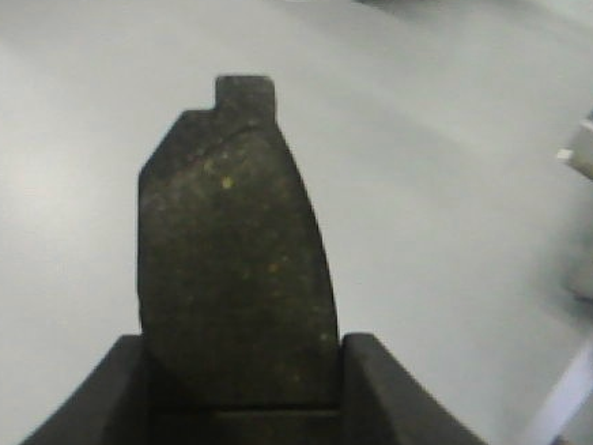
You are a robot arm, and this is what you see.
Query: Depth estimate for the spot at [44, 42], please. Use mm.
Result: 2003 mm.
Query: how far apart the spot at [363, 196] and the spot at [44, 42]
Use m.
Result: 1.103 m.
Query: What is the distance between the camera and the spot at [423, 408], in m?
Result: 0.094 m.
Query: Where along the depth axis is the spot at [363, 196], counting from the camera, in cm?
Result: 169.0 cm.
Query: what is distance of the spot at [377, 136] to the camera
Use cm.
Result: 186.1 cm.
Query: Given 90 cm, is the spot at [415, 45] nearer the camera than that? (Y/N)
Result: N.
